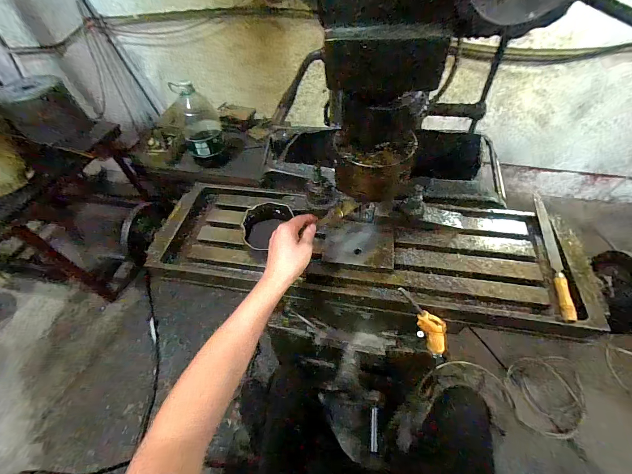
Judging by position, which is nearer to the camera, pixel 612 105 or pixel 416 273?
pixel 416 273

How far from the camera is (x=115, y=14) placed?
5.324 ft

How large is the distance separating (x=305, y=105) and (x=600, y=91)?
55.77 inches

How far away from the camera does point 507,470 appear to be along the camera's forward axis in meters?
1.028

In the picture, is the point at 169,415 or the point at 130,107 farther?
the point at 130,107

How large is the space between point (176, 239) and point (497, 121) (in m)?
1.656

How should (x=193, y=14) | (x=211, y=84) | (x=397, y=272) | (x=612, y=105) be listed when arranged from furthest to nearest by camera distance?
(x=211, y=84)
(x=193, y=14)
(x=612, y=105)
(x=397, y=272)

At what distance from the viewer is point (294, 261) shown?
0.408m

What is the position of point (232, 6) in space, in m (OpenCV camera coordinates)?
(-0.412, -1.136, 1.441)

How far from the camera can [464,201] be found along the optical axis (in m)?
0.614

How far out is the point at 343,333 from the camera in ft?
2.087

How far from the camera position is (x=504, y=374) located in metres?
1.208

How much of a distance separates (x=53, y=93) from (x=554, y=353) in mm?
2305

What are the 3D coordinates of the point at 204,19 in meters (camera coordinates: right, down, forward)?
(-0.592, -1.154, 1.555)

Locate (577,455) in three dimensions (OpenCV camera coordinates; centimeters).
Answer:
(92.9, 77.9, 104.4)

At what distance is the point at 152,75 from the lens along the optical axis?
72.56 inches

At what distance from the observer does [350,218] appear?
1.872 feet

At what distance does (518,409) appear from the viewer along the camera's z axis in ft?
3.784

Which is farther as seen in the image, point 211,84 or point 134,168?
point 211,84

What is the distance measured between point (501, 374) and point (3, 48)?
306.9 centimetres

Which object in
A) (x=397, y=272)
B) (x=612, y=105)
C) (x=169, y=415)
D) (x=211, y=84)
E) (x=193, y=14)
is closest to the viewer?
(x=169, y=415)

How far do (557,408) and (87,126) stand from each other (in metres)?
2.273

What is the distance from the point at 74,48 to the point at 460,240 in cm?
224.4
